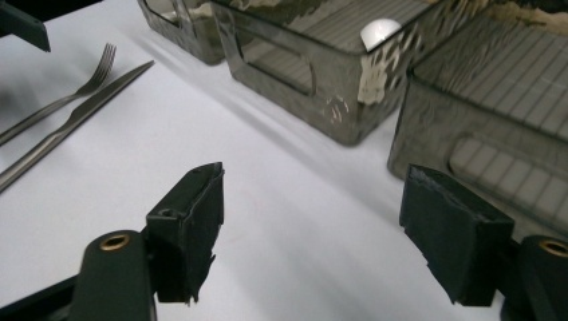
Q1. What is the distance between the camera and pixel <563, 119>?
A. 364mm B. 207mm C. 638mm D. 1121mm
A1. B

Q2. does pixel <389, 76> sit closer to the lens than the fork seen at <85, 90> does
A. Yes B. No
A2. A

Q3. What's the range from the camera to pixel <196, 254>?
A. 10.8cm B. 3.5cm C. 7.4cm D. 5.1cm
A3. C

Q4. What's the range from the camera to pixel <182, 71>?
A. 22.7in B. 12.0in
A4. B

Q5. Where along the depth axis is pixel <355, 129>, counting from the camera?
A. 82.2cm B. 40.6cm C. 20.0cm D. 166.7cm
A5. C

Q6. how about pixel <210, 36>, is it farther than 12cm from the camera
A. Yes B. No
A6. A

